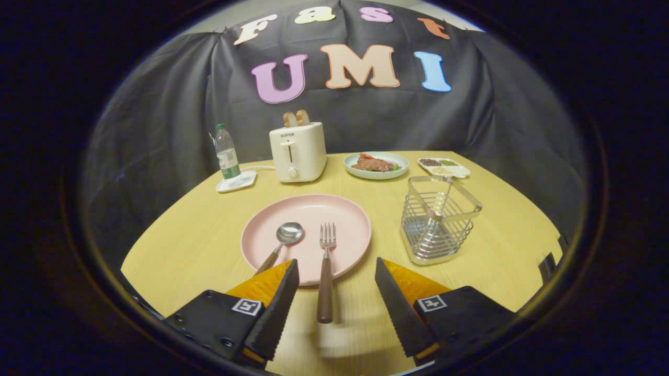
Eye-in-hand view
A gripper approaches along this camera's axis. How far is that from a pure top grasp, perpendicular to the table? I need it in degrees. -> 61
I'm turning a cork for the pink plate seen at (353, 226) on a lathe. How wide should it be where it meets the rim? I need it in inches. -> 7.7
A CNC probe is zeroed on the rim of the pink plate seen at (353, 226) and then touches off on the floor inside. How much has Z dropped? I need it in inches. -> 1.0
